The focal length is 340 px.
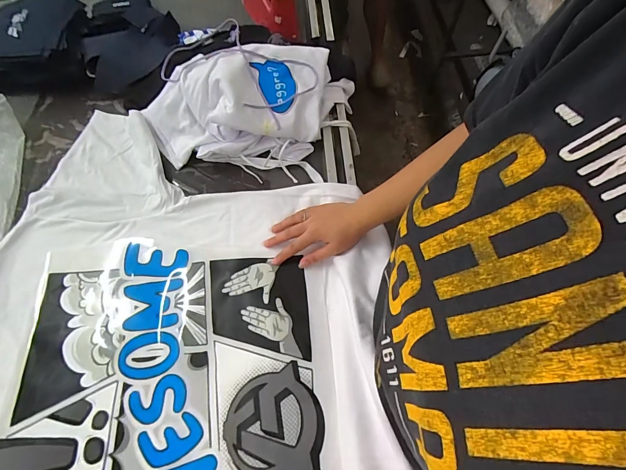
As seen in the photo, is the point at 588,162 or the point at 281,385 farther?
the point at 281,385

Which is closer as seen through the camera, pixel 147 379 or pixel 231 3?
pixel 147 379

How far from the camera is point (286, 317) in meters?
0.523

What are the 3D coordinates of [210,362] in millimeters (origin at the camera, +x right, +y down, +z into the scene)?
(-151, 187, 499)

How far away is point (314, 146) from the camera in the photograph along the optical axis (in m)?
0.673

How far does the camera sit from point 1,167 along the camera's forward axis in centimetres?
61.8

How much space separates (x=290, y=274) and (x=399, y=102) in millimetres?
1607

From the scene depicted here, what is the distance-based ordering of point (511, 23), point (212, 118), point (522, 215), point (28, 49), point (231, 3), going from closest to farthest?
point (522, 215), point (212, 118), point (28, 49), point (231, 3), point (511, 23)

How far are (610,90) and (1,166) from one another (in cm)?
84.5

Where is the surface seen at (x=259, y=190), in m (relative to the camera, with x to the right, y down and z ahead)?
(-0.098, -0.081, 0.620)

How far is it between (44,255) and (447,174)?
0.621 metres

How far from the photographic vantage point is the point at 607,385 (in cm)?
15.2

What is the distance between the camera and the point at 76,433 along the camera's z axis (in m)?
0.459

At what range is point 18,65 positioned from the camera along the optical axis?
0.650 meters

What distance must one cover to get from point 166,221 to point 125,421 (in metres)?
0.306

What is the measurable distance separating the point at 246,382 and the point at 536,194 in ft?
1.437

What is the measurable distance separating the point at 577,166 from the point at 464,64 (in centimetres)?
226.5

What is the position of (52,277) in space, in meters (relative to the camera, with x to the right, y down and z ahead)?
(-0.419, 0.068, 0.546)

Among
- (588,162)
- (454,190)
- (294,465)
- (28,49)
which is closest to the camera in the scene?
(588,162)

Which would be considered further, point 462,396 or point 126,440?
point 126,440

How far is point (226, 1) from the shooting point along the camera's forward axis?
879 millimetres

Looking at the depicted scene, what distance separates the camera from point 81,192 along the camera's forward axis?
23.80 inches

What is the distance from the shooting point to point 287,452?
451mm
